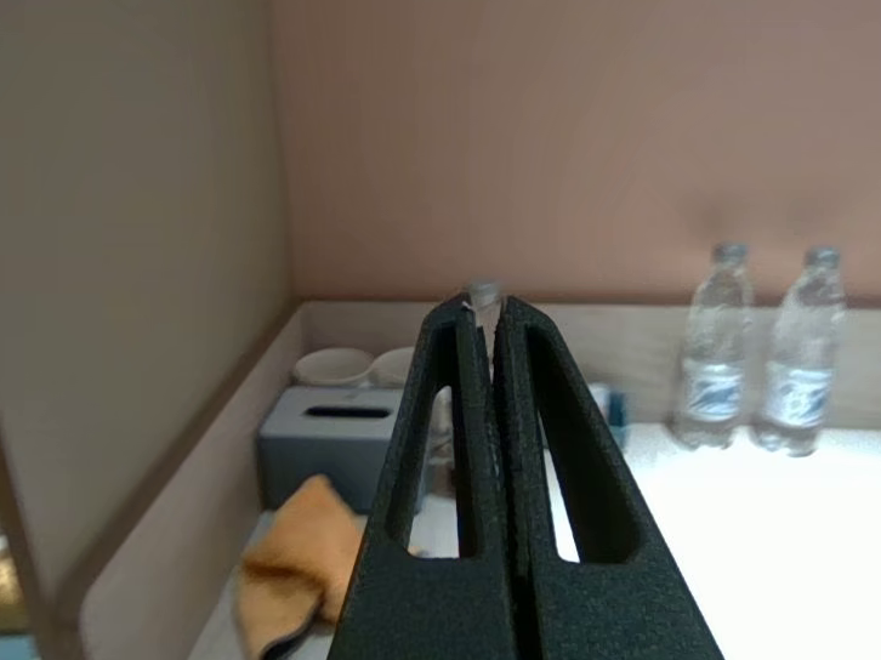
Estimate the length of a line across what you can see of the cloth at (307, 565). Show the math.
True size ~ 14.4 cm
Edge pixels: (239, 635), (358, 515)
Size in the image = sqrt((358 - 239)**2 + (635 - 515)**2) = 169 px
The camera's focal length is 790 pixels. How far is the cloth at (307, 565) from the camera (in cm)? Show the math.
Depth = focal length * true size / size in the image = 790 * 14.4 / 169 = 67.3 cm
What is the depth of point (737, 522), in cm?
77.2
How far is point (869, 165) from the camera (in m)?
0.818
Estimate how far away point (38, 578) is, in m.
0.455
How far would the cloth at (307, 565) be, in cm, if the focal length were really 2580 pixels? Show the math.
Depth = focal length * true size / size in the image = 2580 * 14.4 / 169 = 219.8 cm
